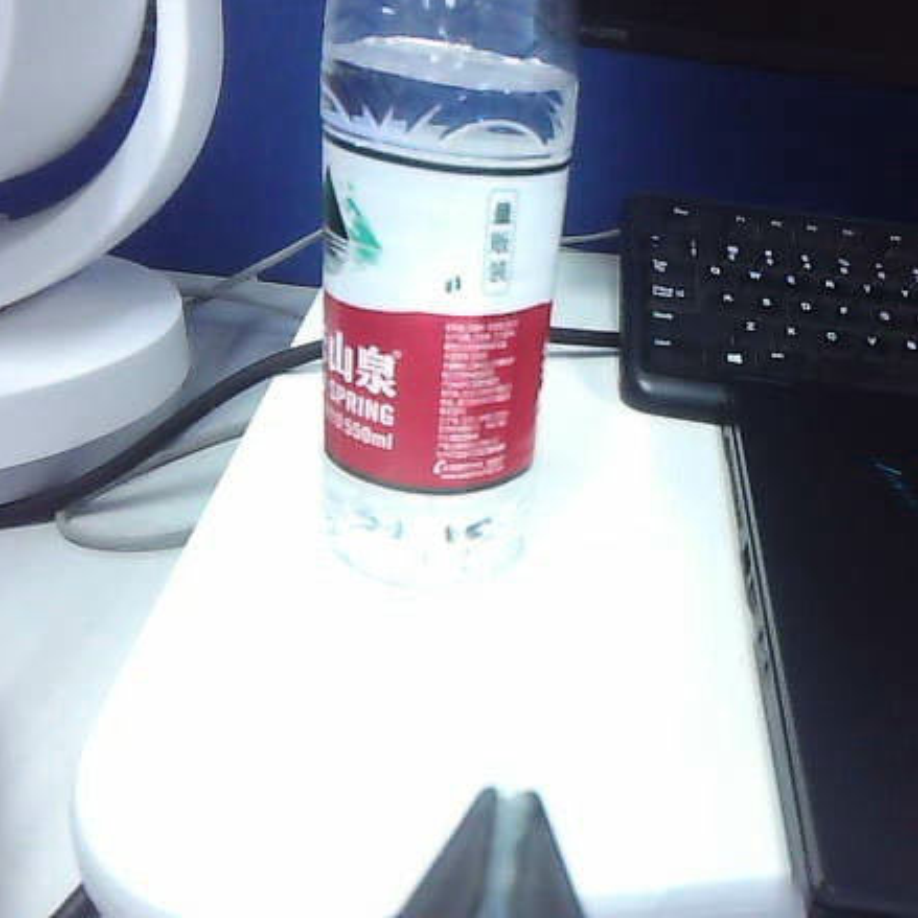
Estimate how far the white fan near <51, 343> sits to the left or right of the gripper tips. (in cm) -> left: 21.4 cm
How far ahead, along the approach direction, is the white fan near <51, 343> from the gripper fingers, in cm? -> about 28.3 cm
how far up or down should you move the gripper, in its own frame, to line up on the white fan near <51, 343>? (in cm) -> down: 8.0 cm
